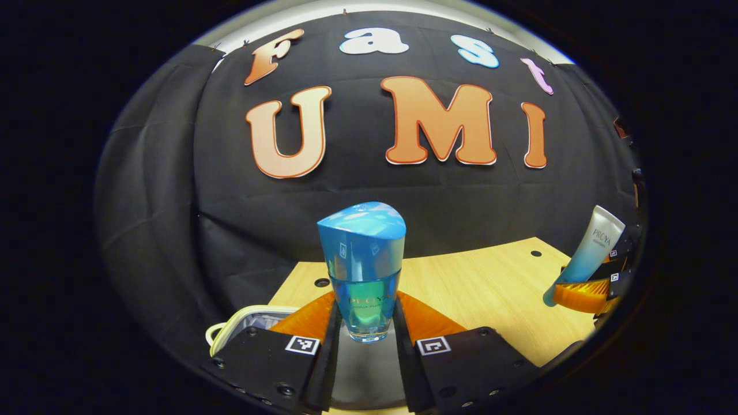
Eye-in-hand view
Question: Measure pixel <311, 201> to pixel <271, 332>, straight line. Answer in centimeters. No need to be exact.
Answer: Roughly 53 centimeters

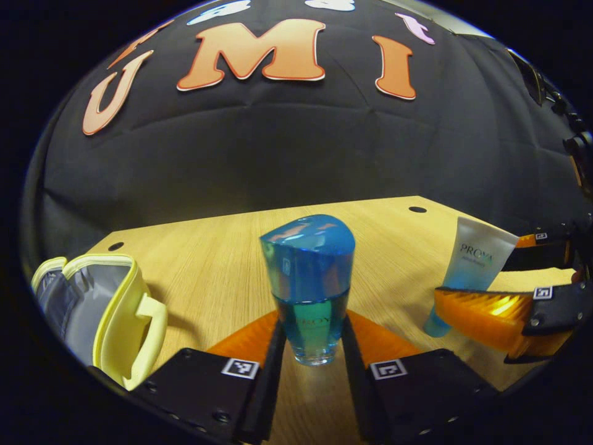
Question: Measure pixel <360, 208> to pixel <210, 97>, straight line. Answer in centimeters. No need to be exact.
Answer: Roughly 52 centimeters

